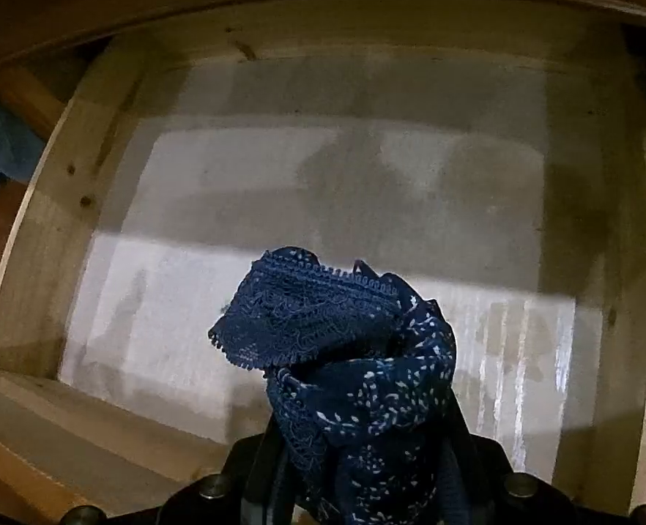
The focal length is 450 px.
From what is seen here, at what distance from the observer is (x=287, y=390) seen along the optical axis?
94mm

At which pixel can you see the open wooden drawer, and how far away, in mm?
(31, 228), 263 mm

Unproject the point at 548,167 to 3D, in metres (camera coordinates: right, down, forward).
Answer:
(0.135, -0.060, 0.247)

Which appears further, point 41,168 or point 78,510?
point 41,168

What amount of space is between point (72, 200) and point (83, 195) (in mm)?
11

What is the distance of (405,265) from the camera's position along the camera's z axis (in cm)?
25.1

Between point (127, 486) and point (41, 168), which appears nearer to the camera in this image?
point (127, 486)

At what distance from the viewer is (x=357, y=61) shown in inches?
11.98

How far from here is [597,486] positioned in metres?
0.163

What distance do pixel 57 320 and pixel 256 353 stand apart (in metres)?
0.263

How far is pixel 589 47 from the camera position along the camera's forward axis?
23.8 cm

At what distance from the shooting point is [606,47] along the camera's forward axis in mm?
223

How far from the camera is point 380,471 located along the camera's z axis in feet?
0.306

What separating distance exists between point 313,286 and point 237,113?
0.817ft

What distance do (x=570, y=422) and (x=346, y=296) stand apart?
0.174 metres

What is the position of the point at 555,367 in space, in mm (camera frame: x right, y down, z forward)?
(122, 55, 212)

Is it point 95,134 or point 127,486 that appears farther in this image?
point 95,134

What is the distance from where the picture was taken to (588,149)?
0.798 feet
